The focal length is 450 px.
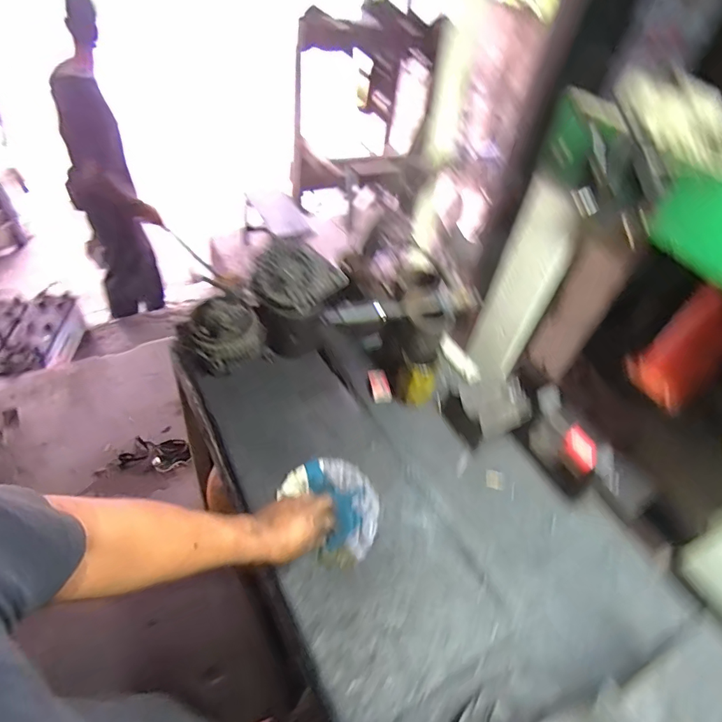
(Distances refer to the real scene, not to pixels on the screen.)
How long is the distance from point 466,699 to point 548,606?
200 millimetres

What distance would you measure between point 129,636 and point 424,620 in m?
1.121

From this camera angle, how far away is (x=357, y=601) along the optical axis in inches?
25.73

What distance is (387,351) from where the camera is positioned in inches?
39.92

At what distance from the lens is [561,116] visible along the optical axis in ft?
2.740

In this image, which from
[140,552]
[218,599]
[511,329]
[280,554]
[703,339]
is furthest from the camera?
[218,599]

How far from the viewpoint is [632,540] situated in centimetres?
76.0

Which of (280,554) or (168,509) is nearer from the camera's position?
(168,509)

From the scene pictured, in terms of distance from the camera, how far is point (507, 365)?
113.1 cm

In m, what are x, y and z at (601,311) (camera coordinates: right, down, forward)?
(0.646, -0.128, 1.178)

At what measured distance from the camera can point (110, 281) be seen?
246.1cm

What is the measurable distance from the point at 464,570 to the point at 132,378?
1661mm

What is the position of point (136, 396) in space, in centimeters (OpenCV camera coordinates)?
(-91.1, 15.0, 184.6)

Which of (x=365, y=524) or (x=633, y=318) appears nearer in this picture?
(x=365, y=524)

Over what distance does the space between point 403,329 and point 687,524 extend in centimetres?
82.7

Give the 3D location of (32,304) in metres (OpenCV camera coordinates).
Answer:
(-1.566, -0.258, 2.222)

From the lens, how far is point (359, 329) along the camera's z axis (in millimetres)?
1035

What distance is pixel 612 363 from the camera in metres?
1.492

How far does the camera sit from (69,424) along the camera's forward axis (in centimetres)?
172.4

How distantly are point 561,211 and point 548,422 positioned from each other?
0.413 metres

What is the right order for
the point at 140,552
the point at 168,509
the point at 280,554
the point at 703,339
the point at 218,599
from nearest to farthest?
the point at 140,552, the point at 168,509, the point at 280,554, the point at 703,339, the point at 218,599

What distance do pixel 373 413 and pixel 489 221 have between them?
1.795 meters

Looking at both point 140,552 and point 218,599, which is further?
point 218,599
